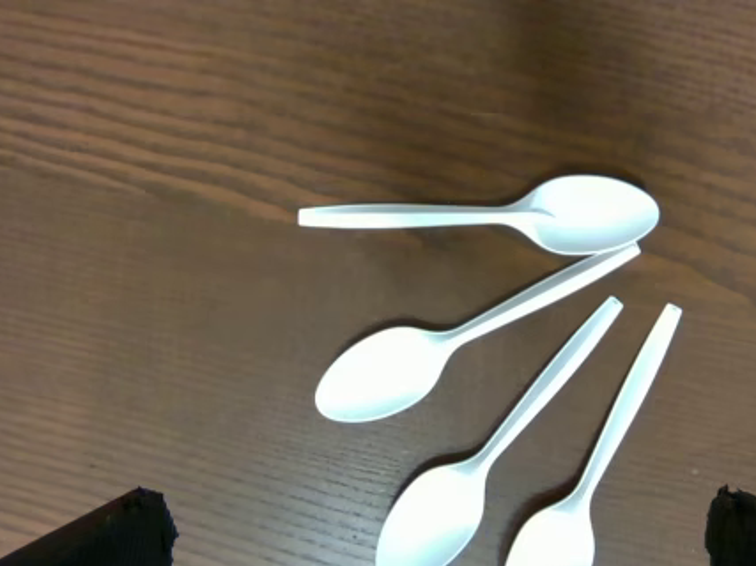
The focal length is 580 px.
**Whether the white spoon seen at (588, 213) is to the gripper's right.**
Yes

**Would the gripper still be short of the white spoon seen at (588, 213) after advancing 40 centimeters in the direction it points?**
No

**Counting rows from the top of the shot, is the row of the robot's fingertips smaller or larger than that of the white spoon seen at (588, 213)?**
Larger

